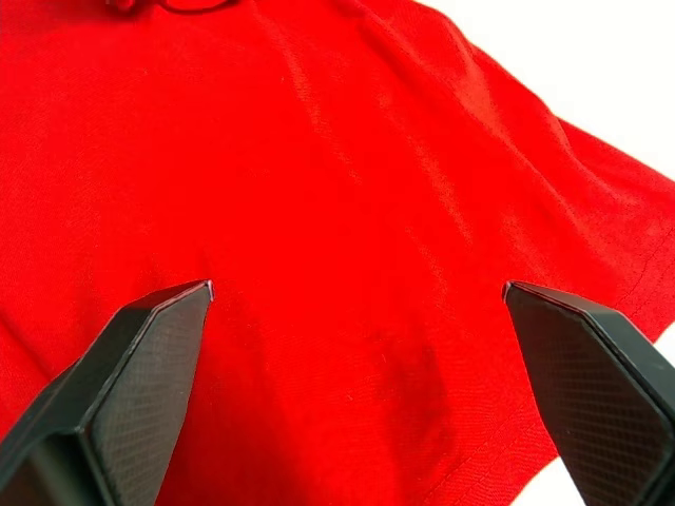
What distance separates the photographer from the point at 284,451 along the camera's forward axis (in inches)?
4.59

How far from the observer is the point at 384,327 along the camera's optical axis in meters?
0.138

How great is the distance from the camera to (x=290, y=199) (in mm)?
168

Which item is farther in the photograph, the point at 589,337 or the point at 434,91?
the point at 434,91

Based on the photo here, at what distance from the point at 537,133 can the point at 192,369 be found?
170 millimetres

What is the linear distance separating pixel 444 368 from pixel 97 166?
0.157m

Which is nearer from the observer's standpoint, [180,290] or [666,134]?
[180,290]

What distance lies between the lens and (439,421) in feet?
0.398

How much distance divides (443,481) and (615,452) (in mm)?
62

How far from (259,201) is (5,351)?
0.324ft

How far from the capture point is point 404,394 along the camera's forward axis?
12.7cm

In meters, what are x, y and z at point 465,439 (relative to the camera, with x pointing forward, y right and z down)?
(0.119, 0.037, 0.055)

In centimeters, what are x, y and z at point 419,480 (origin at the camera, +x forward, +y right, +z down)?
(11.5, 2.3, 6.5)

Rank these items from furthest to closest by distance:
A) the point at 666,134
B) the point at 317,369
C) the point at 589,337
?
the point at 666,134 → the point at 317,369 → the point at 589,337

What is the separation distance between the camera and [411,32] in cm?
21.3

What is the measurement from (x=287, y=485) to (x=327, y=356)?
38 mm

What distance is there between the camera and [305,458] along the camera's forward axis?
116mm

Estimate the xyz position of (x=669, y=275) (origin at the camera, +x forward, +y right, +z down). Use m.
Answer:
(0.152, 0.124, 0.010)

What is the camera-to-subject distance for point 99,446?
0.056 m

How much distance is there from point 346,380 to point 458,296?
0.049m

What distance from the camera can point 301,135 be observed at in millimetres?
181

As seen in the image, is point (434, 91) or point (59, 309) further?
point (434, 91)

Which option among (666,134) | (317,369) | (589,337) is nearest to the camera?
(589,337)
